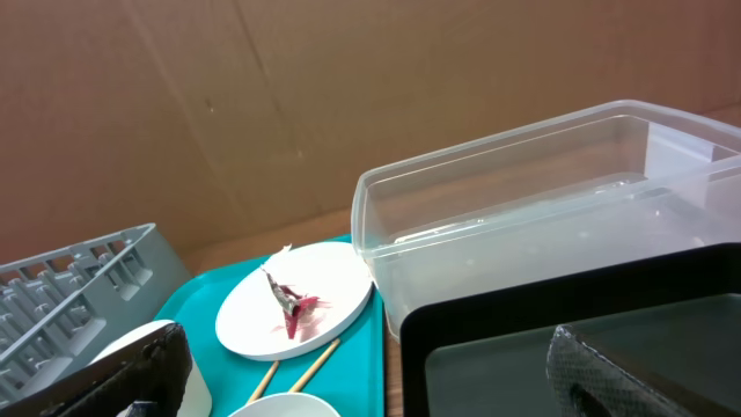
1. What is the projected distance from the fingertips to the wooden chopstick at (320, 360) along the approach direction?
~0.177 metres
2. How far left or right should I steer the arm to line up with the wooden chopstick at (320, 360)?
left: 0.044 metres
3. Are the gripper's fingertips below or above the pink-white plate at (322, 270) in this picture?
below
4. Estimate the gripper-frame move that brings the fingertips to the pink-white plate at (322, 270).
left: 0.057 metres, down: 0.189 metres, forward: 0.313 metres
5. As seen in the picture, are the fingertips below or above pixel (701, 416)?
above
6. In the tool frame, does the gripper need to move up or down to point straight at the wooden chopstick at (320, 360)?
down
